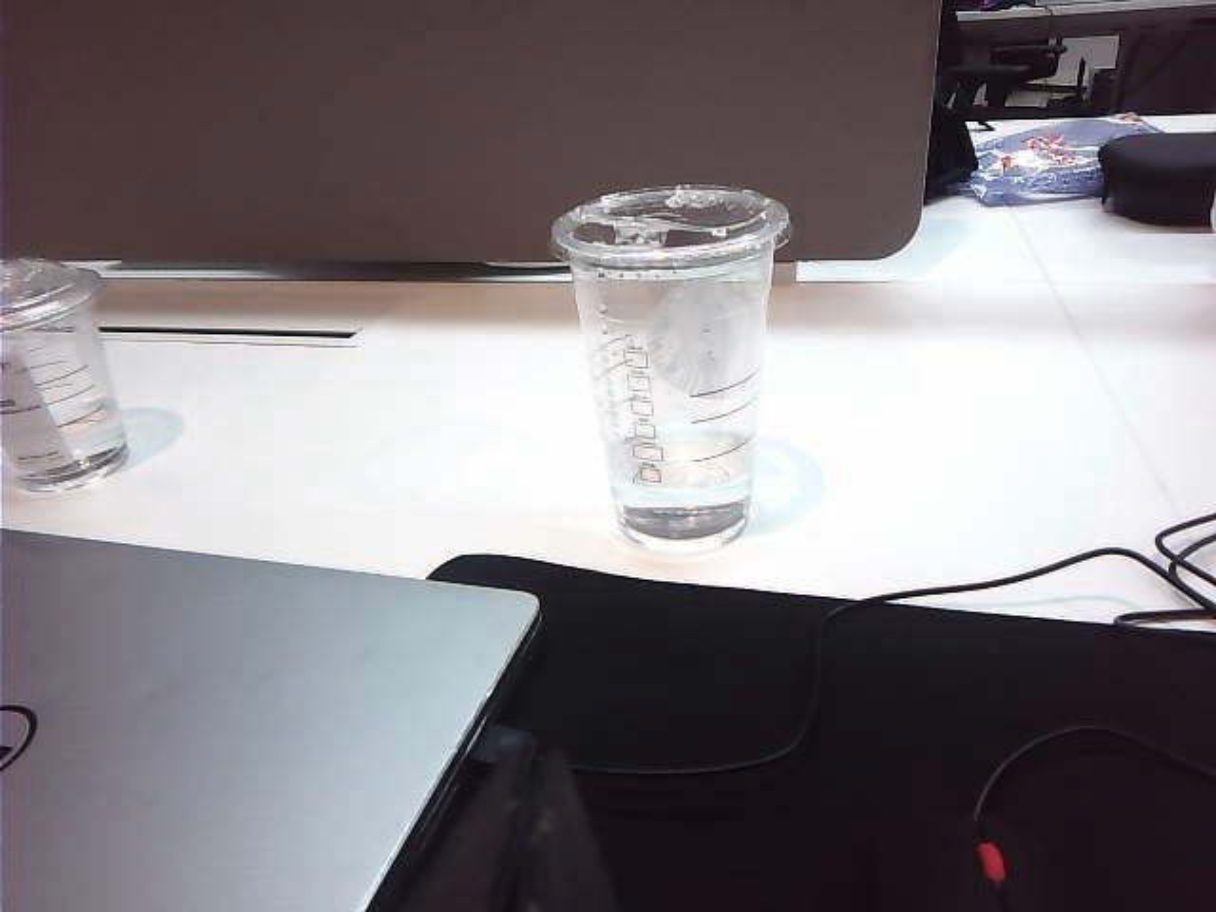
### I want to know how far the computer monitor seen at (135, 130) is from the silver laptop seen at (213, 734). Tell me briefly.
About 67.5 centimetres apart.

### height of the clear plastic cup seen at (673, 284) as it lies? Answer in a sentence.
Its top is 15.0 centimetres up.

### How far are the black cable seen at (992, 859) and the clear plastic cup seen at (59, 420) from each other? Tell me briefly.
Close to 49.2 centimetres.

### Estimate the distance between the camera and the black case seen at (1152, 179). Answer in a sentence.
It's roughly 78.3 centimetres from the lens.

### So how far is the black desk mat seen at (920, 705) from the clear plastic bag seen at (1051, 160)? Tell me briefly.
Best guess: 84.3 centimetres.

